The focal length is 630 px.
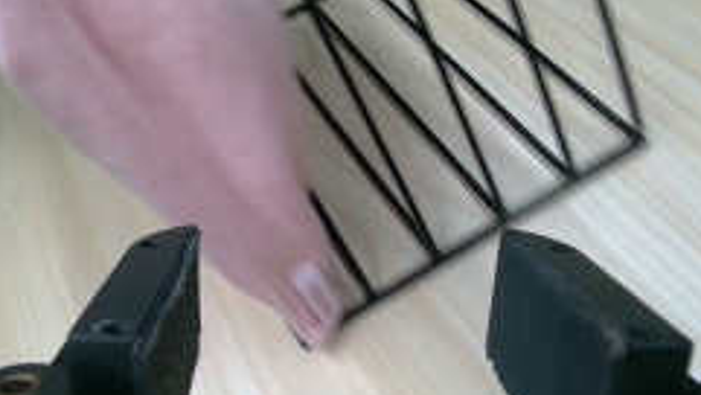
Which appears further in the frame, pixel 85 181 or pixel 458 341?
pixel 85 181

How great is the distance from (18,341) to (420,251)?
0.657 feet

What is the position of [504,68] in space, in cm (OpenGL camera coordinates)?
(7.0, 6.0, -30.6)

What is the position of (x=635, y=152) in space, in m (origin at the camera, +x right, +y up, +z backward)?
(0.113, 0.018, -0.266)

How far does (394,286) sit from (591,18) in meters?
0.158

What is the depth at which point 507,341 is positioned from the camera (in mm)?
103

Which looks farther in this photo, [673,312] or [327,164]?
[327,164]

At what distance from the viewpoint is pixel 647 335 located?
7.3cm

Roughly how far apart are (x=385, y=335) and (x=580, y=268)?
6.55 inches

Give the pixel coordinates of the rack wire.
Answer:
(484, 82)

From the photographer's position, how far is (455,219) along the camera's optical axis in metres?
0.270

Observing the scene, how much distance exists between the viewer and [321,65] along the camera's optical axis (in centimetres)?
34.0

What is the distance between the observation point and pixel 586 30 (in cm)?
30.4

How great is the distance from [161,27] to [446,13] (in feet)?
0.652

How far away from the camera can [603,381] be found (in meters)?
0.075

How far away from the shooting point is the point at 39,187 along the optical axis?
350 mm

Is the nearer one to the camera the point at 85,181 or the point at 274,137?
the point at 274,137

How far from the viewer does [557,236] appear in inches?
10.02
